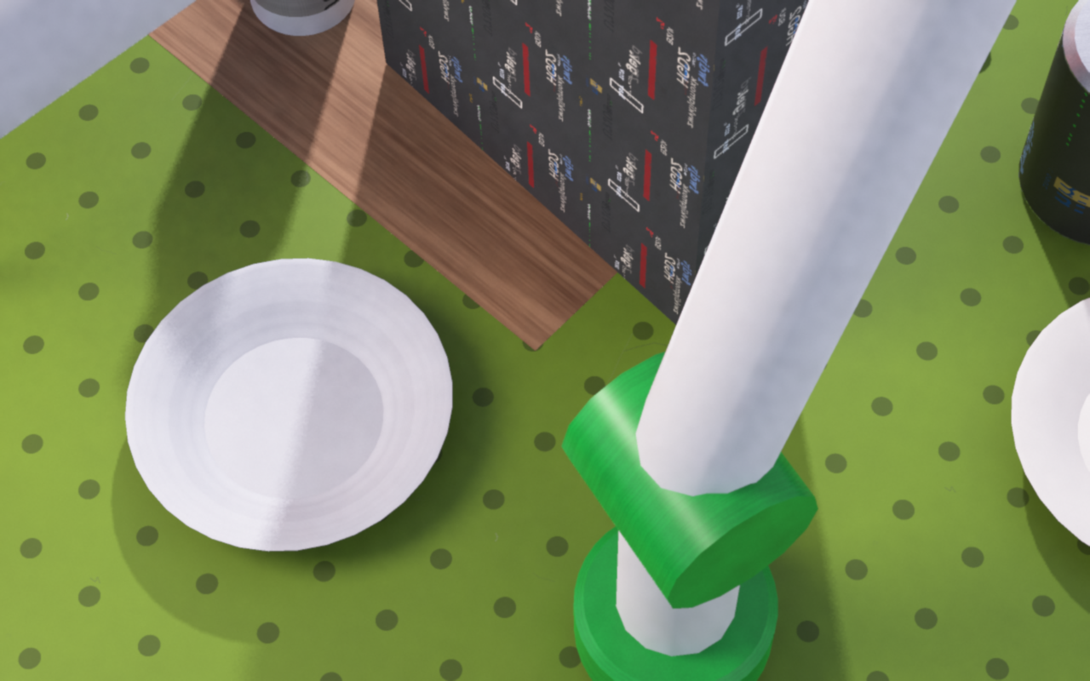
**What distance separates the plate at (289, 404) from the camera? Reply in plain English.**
Looking through the camera, the plate at (289, 404) is about 90.6 cm away.

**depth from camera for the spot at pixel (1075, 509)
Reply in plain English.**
The spot at pixel (1075, 509) sits 86.4 cm from the camera.

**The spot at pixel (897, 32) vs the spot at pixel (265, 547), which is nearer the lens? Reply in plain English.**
Checking the spot at pixel (897, 32) against the spot at pixel (265, 547), the one with less depth is the spot at pixel (897, 32).

